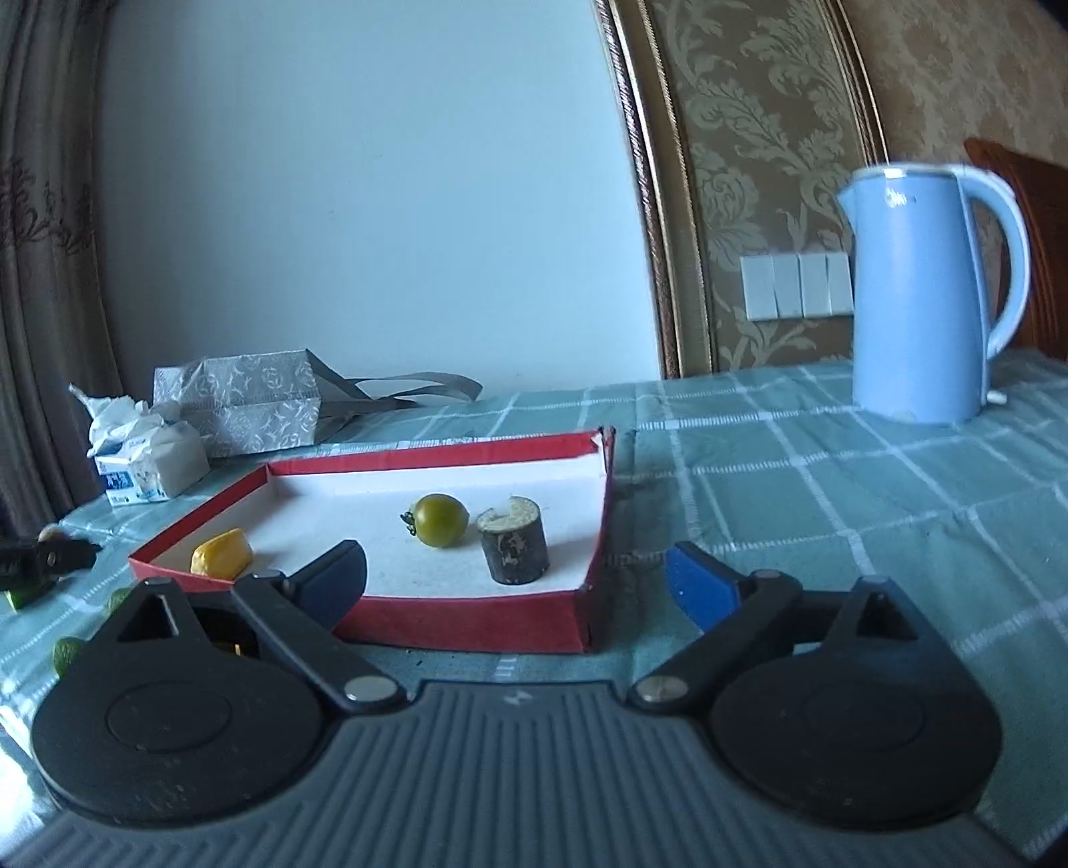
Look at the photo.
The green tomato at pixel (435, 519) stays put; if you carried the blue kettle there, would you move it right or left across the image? Left.
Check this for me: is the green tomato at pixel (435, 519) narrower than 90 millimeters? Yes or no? Yes.
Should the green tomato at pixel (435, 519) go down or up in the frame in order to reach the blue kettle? Up.
